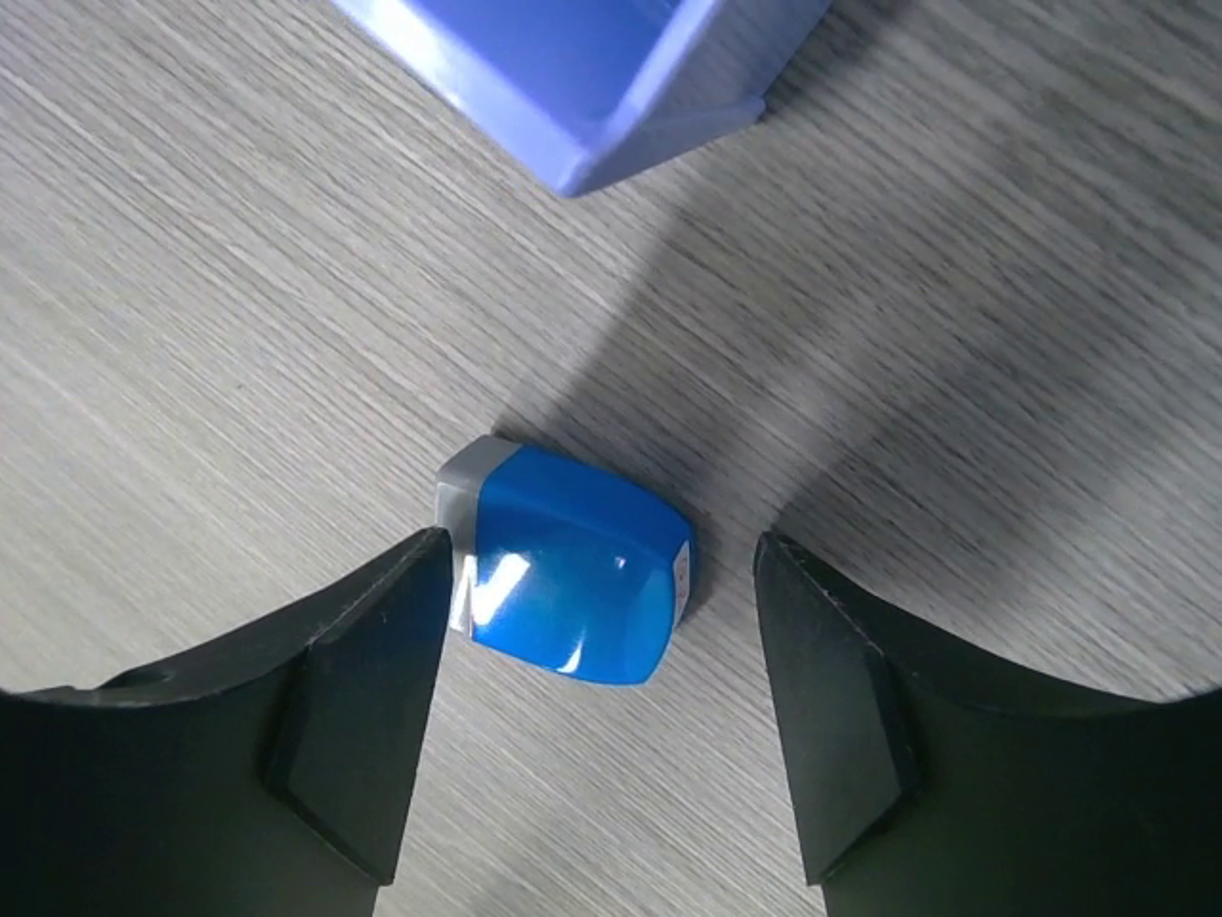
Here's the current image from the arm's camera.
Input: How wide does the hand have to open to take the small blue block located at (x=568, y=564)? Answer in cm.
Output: That'd be about 5.3cm.
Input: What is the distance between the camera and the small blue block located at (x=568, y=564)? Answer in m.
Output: About 0.146m.
